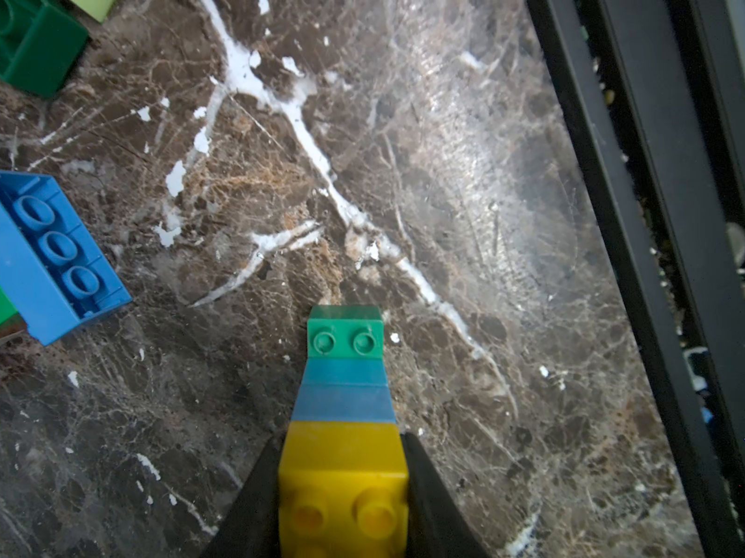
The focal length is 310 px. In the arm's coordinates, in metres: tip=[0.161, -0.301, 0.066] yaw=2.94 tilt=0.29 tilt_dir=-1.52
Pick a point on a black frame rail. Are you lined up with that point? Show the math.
Black frame rail: pixel (671, 242)
Spot straight below the gripper: (336, 447)
Gap right in the image ≈ 0.141 m
Gap up in the image ≈ 0.053 m
Image right, in the arm's axes = (cos(yaw), sin(yaw)) = (cos(2.94), sin(2.94)) = (-0.980, 0.200)
Image up, in the arm's axes = (-sin(yaw), cos(yaw)) = (-0.200, -0.980)
Move = gap right * image right + gap up * image up = 0.141 * (-0.980, 0.200) + 0.053 * (-0.200, -0.980) = (-0.149, -0.024) m
New position = tip + move = (0.161, -0.301) + (-0.149, -0.024) = (0.012, -0.325) m
Distance to move = sqrt((-0.149)^2 + (-0.024)^2) = 0.151 m
Lined up (within 0.02 m)? 0.151 >= 0.02, so no
